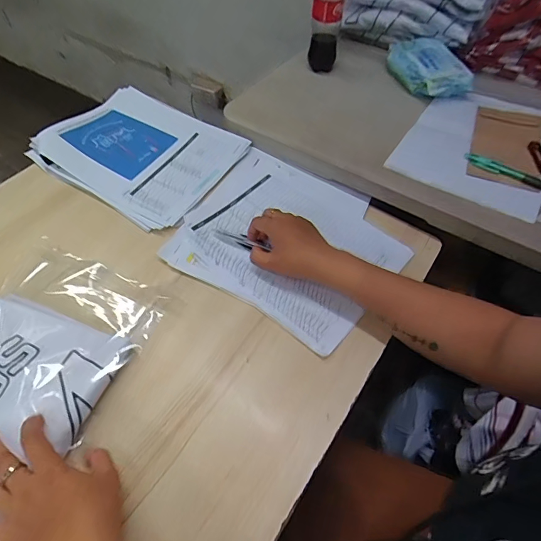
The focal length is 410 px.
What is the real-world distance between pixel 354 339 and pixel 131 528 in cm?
30.7

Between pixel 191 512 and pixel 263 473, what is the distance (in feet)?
0.259

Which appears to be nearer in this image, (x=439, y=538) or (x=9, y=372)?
(x=439, y=538)

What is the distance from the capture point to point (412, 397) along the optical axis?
0.885m

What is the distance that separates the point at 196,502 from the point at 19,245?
0.401 metres

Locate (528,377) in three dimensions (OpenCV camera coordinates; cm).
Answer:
(25.7, 10.6, 40.4)

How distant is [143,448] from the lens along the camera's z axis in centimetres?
42.1

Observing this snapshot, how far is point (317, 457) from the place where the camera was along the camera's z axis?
42.8 cm

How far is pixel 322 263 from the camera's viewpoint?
0.487 metres

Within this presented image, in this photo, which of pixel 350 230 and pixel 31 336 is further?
pixel 350 230

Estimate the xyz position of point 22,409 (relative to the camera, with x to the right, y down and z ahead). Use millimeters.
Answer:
(-247, 138, 405)

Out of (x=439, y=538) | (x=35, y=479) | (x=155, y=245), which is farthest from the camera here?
(x=155, y=245)

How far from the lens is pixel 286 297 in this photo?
0.532 m

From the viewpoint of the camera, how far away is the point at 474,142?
66.4 cm

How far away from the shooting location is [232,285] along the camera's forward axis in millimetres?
538

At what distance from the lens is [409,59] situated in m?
0.749

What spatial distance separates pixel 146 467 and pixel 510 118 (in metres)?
0.764

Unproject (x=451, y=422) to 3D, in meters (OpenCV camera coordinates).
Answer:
(0.371, 0.310, 0.832)

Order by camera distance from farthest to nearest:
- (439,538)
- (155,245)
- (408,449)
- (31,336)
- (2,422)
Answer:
(408,449), (155,245), (31,336), (2,422), (439,538)

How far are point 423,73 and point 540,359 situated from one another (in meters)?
0.545

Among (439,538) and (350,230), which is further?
(350,230)

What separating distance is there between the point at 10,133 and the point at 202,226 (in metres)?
1.826

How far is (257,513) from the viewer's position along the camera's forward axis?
0.398m
